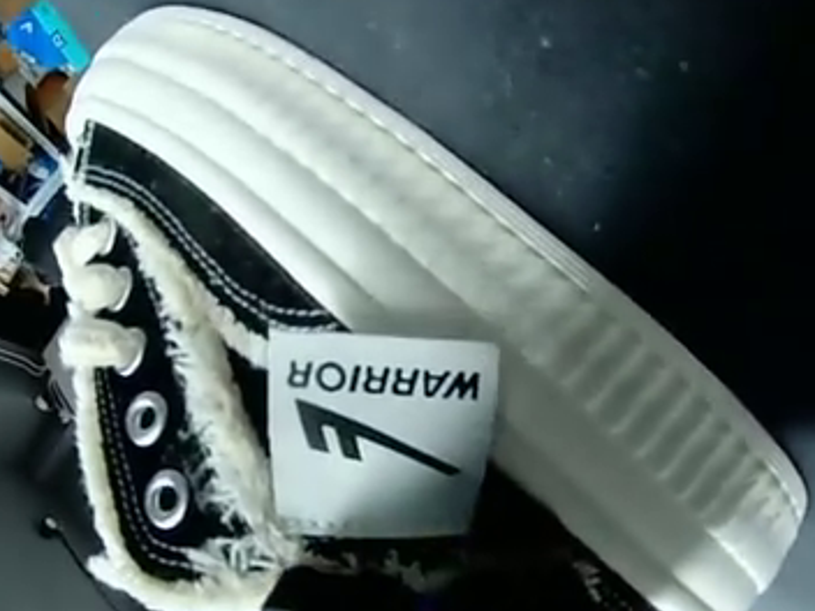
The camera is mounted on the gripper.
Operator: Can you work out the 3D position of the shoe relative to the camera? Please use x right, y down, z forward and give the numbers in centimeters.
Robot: (-3.2, -2.6, 8.4)
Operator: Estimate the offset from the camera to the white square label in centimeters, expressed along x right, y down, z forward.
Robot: (-0.7, 1.4, 7.8)
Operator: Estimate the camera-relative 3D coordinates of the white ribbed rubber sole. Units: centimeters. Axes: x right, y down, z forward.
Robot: (3.2, 1.6, 7.4)
